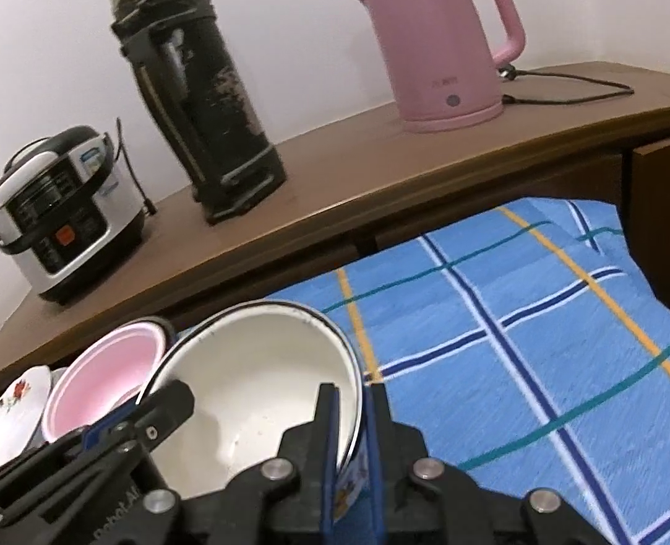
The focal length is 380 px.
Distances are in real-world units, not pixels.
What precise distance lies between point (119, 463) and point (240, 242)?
272 millimetres

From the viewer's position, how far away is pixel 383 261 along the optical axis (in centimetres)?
32.2

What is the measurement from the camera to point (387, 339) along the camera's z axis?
0.802 feet

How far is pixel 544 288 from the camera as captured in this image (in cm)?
22.8

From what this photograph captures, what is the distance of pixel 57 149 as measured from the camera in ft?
1.18

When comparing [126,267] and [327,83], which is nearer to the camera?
[126,267]

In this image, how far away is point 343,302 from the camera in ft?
0.96

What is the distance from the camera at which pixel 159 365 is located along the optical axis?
0.16 metres

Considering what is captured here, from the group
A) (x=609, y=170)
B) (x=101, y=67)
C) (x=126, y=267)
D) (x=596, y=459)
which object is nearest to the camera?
(x=596, y=459)

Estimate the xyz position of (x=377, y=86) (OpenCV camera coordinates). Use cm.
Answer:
(7.6, -34.9, 64.7)

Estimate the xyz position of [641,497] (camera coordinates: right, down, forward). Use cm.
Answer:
(13.6, 9.7, 10.3)

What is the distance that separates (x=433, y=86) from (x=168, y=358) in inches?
15.65

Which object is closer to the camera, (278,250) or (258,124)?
(278,250)

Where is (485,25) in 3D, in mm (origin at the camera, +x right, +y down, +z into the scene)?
(290, -496, 590)

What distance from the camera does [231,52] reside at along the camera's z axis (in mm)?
582

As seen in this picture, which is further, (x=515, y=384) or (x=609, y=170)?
(x=609, y=170)

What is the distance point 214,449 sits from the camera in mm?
159

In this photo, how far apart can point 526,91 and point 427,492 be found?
0.59 meters

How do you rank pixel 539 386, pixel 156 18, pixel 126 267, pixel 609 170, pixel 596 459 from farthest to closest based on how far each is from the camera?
pixel 126 267 > pixel 609 170 > pixel 156 18 > pixel 539 386 > pixel 596 459

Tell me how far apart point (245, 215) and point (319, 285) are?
13.8 cm

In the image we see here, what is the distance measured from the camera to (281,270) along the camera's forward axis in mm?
364

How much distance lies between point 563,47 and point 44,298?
1.07 meters

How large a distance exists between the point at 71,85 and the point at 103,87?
7.7 cm
